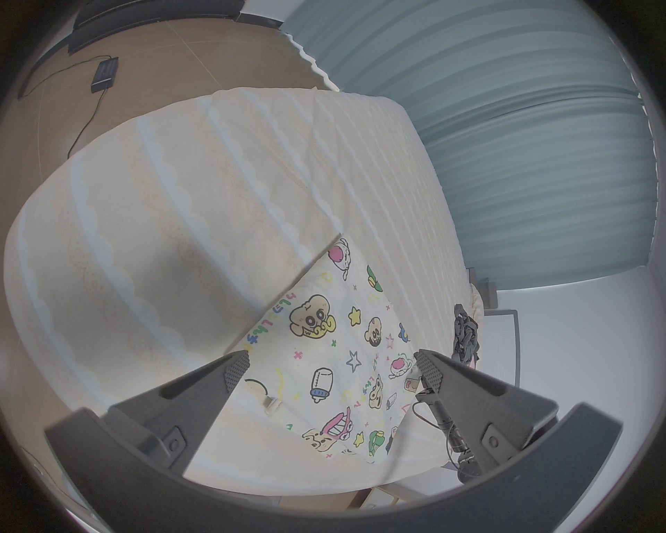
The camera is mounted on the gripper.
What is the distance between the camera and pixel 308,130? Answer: about 239 millimetres
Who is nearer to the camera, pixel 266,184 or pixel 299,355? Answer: pixel 299,355
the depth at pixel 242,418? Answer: about 122 millimetres
